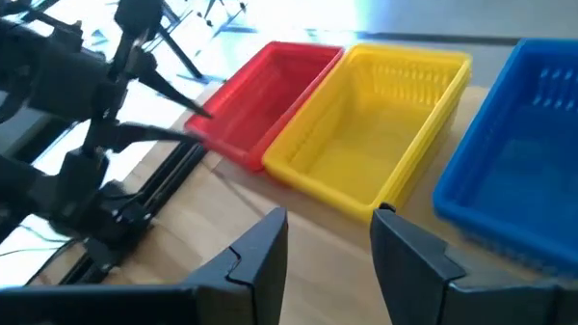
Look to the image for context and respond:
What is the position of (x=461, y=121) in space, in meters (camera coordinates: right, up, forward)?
(0.166, 0.039, 0.293)

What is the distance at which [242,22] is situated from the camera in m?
3.063

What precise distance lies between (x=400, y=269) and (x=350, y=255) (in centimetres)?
35.3

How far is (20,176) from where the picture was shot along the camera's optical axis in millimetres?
472

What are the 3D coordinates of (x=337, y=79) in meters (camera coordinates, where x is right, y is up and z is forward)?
(0.047, 0.080, 0.302)

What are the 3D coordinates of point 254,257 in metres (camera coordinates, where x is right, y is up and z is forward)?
(-0.007, -0.021, 0.069)

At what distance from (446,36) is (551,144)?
6.309ft

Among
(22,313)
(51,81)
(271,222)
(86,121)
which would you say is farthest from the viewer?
(86,121)

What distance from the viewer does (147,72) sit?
310 millimetres

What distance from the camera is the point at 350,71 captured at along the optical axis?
12.22 inches

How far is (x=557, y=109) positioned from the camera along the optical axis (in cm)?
23.8

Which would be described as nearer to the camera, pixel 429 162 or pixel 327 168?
pixel 429 162

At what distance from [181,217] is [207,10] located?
10.664 feet

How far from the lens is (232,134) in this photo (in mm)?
390

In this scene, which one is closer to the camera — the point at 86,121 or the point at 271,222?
the point at 271,222

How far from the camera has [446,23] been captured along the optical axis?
1909mm

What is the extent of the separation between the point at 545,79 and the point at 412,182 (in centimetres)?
12.6

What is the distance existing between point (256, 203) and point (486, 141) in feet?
1.205

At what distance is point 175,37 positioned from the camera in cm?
320.9

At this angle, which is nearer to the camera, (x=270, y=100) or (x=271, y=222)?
(x=271, y=222)

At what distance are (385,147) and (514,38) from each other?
6.120ft

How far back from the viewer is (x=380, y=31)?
212.2cm

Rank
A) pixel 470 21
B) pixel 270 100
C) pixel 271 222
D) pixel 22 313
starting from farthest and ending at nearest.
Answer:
pixel 470 21 → pixel 270 100 → pixel 271 222 → pixel 22 313
